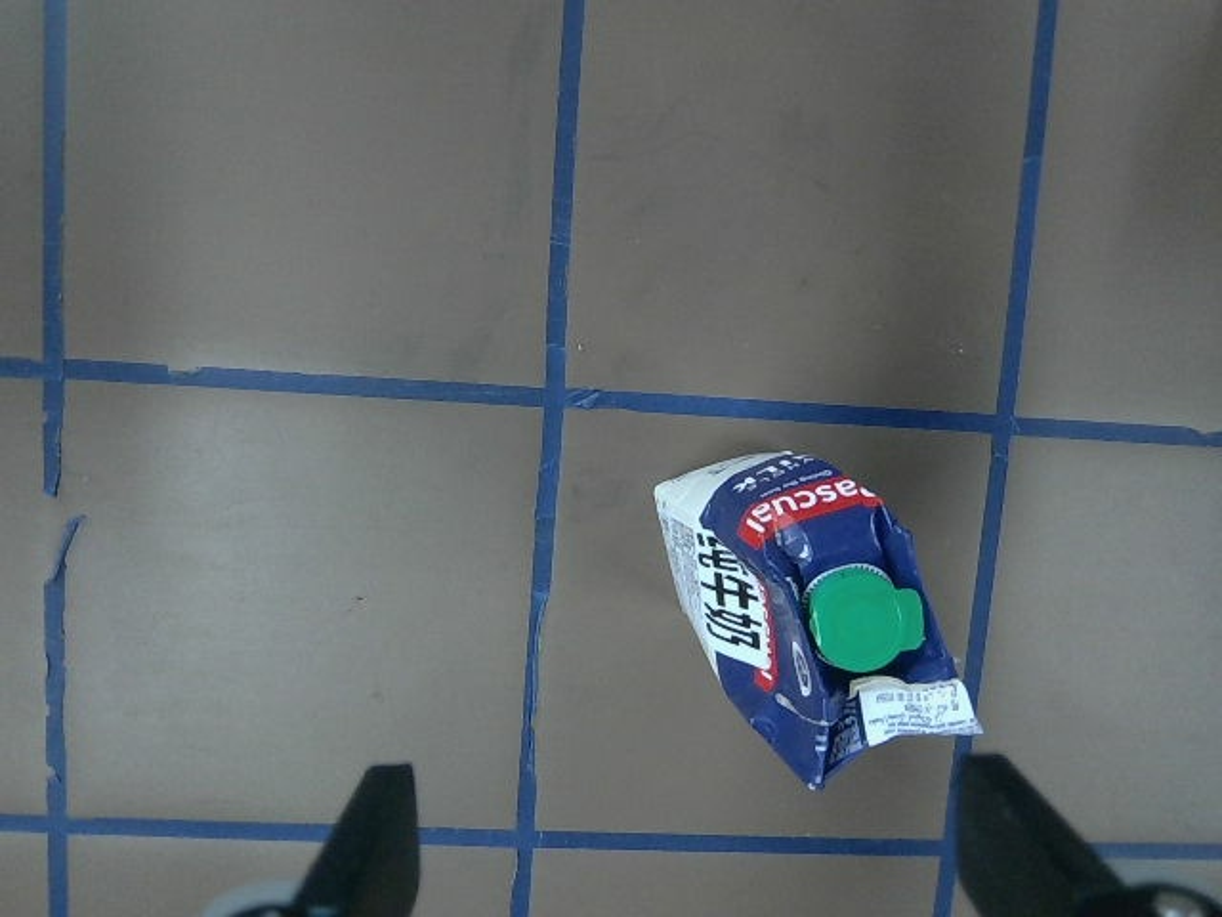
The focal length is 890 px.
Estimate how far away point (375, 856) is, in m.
0.122
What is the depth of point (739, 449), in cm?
45.1
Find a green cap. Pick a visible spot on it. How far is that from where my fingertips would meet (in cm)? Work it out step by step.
Where the fingertips would meet: at (680, 781), depth ≈ 16.0 cm
Green cap: at (867, 619), depth ≈ 27.0 cm
Forward = object depth − fingertip depth = 27.0 − 16.0 = 11.0 cm
Right of the fingertips ≈ 6.5 cm
Down from the fingertips ≈ -1.0 cm
Total distance = √(forward² + right² + down²) = √(11.0² + 6.5² + (-1.0)²) = 12.8 cm
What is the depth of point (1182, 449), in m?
0.466
